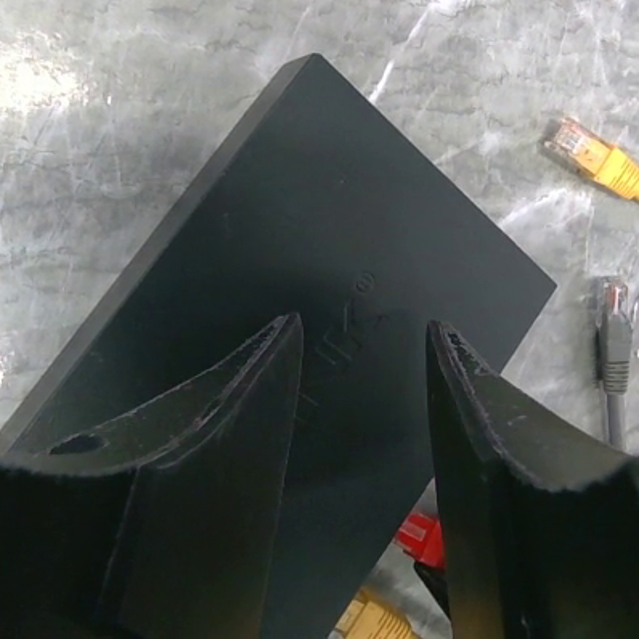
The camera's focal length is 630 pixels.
Query: For the gripper to distance itself from the red plug at (421, 535), does it need to move left or right?
Result: Left
Query: Would the yellow plug at (363, 607) be close enough for the gripper if its fingertips can move just 2 in? Answer yes or no.
Result: No
